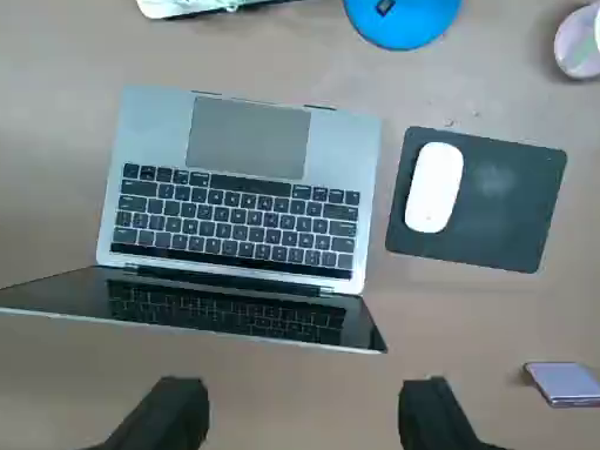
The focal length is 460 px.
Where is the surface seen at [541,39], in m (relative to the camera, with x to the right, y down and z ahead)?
(0.290, -0.223, 0.530)

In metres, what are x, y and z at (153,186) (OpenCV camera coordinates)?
(-0.165, -0.043, 0.530)

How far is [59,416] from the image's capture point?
2.224 feet

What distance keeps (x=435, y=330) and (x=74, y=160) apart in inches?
20.64

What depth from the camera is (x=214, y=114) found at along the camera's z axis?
1.773 ft

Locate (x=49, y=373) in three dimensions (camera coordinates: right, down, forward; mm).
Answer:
(-358, 213, 665)

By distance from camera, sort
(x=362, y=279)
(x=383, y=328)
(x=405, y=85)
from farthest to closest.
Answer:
(x=383, y=328), (x=405, y=85), (x=362, y=279)

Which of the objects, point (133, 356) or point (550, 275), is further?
point (133, 356)

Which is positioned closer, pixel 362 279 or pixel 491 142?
pixel 362 279

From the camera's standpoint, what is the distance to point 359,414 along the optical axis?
63.9 cm

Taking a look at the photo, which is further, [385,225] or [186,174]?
[385,225]

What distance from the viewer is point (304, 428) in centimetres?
65.1

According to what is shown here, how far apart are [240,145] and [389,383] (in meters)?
0.383

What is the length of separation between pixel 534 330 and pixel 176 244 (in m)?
0.482

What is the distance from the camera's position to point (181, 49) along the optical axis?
0.567m

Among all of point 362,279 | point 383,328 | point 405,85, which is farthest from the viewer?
point 383,328

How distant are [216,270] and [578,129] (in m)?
0.473

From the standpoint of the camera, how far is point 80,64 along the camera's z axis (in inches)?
22.84

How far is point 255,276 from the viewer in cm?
51.6

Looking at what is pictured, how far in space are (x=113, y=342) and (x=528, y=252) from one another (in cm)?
58.2

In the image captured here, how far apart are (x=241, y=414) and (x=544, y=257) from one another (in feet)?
1.561

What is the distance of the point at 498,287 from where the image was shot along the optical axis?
1.930 ft

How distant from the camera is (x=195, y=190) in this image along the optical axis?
0.528 metres
